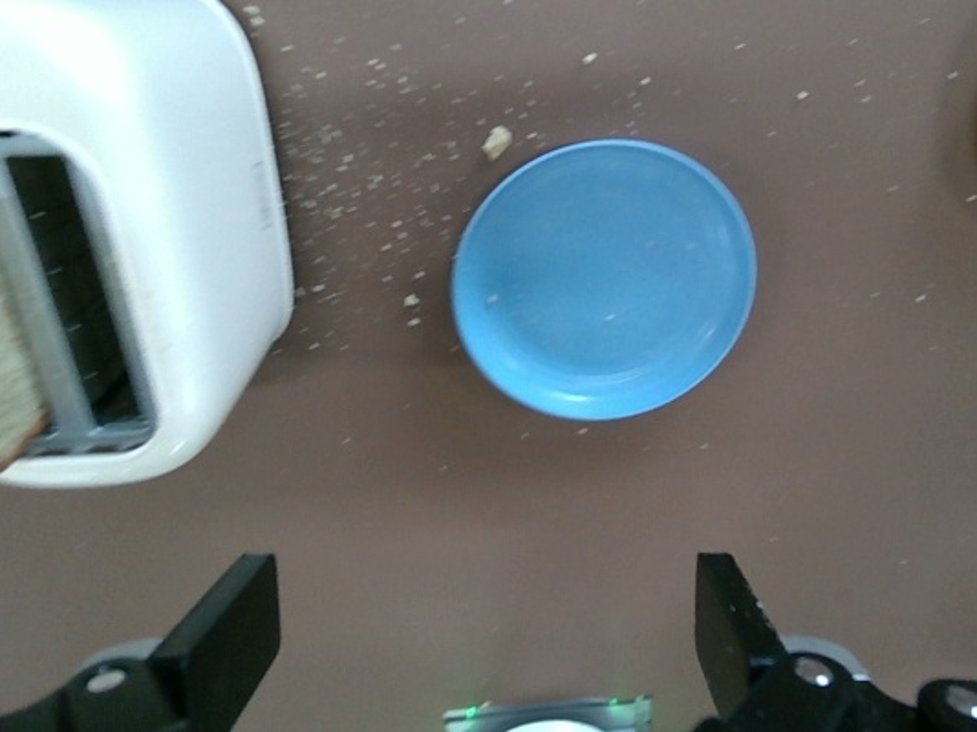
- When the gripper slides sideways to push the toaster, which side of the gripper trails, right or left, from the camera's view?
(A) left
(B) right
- B
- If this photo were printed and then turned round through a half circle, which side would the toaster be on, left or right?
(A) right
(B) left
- A
